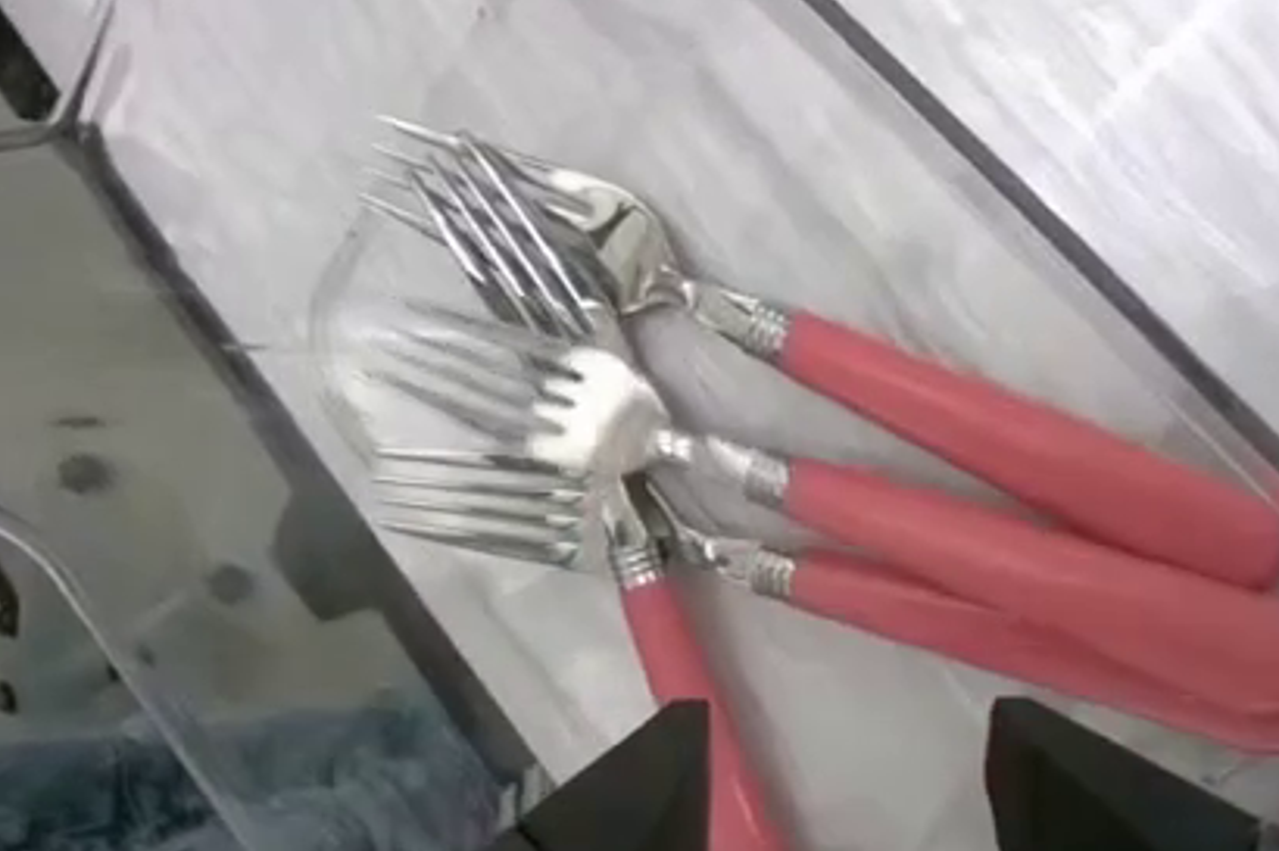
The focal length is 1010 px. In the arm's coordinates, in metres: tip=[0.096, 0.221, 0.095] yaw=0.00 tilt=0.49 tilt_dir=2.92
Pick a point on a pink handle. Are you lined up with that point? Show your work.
Pink handle: pixel (1158, 509)
Going straight down, the gripper lands at: (1036, 548)
Offset right in the image ~ 0.020 m
Offset up in the image ~ 0.009 m
Image right, in the arm's axes = (cos(yaw), sin(yaw)) = (cos(0.00), sin(0.00)) = (1.000, 0.000)
Image up, in the arm's axes = (-sin(yaw), cos(yaw)) = (0.000, 1.000)
Move = offset right * image right + offset up * image up = 0.020 * (1.000, 0.000) + 0.009 * (0.000, 1.000) = (0.020, 0.009) m
Target = tip + move = (0.096, 0.221) + (0.020, 0.009) = (0.116, 0.230) m
Distance to move = sqrt(0.020**2 + 0.009**2) = 0.022 m
Lined up (within 0.02 m)? 0.022 >= 0.02, so no
